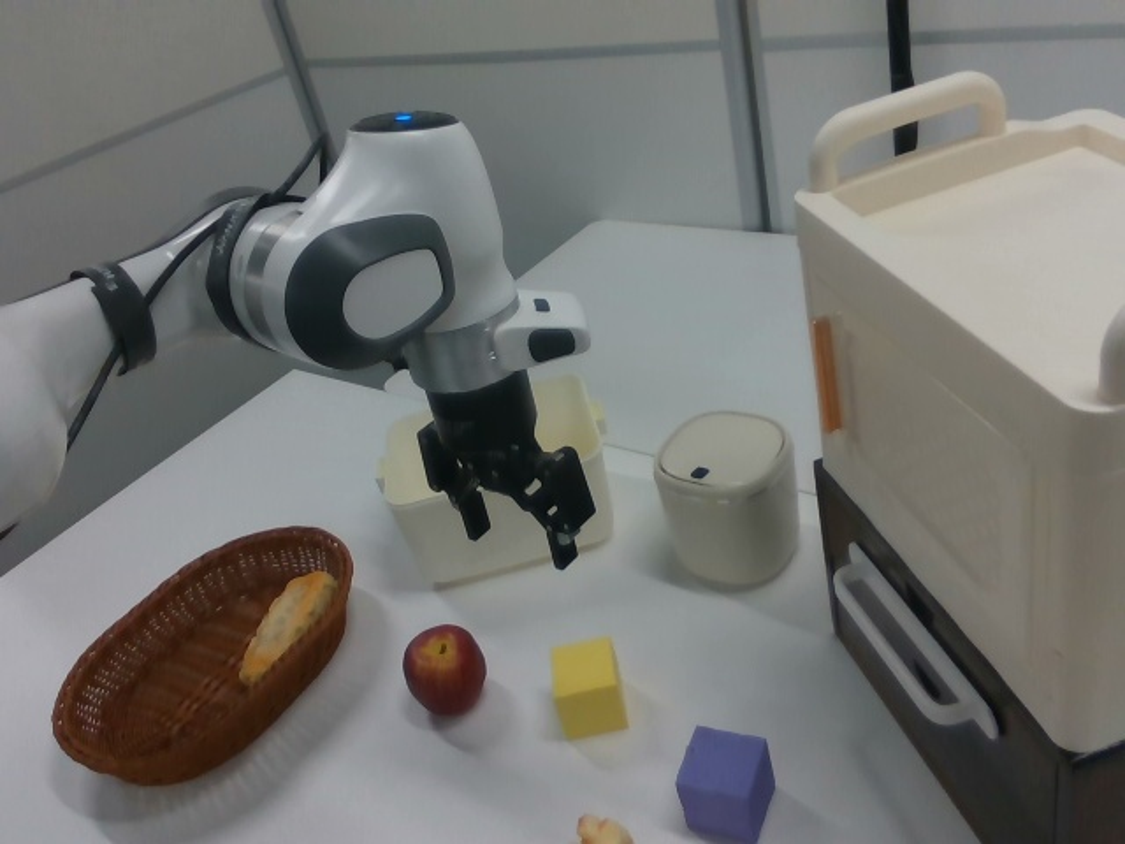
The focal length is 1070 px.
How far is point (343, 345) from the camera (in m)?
0.628
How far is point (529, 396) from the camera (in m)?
0.768
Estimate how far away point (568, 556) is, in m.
0.803
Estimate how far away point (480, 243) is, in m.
0.684
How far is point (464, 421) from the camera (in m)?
0.745
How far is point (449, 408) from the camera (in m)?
0.744
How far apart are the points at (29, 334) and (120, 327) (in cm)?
8.8
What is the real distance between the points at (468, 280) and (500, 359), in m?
0.060
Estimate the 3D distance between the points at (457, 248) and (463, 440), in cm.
14.6
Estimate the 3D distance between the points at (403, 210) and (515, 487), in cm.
23.2
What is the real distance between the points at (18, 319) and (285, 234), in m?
0.150
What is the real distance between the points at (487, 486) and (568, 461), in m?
0.082
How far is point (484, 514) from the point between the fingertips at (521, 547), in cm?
4.6
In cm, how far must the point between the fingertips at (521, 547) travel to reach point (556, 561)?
4.9
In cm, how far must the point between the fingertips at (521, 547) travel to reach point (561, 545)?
5.7
